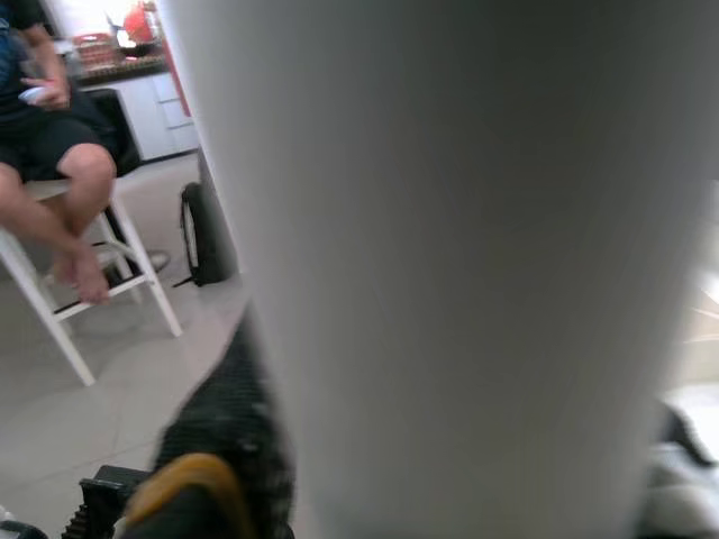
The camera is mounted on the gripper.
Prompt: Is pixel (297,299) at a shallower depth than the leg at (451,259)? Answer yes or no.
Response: No

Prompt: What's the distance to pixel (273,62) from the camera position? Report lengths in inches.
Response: 3.6 inches

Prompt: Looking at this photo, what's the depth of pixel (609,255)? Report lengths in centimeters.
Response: 10.3 centimeters

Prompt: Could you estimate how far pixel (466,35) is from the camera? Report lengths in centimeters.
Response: 8.0 centimeters

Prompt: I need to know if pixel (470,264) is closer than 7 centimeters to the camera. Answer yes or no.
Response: No

